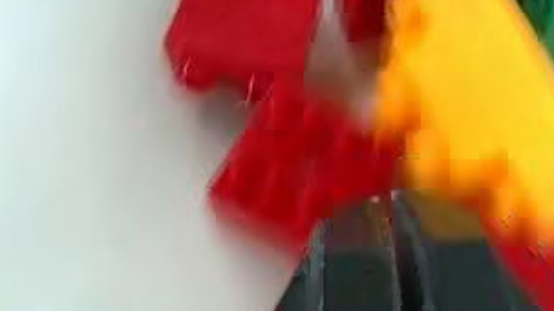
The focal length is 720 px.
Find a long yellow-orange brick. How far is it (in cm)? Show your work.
Pixel: (490, 117)
Edges: (406, 151), (551, 62)
Apparent size = √((551 − 406)² + (151 − 62)²) = 170 px
True size ≈ 3.0 cm
Depth = focal length × true size ÷ apparent size = 720 × 3.0 ÷ 170 = 12.7 cm
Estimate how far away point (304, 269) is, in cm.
7.7
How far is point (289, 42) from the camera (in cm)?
13.7
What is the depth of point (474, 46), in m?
0.126
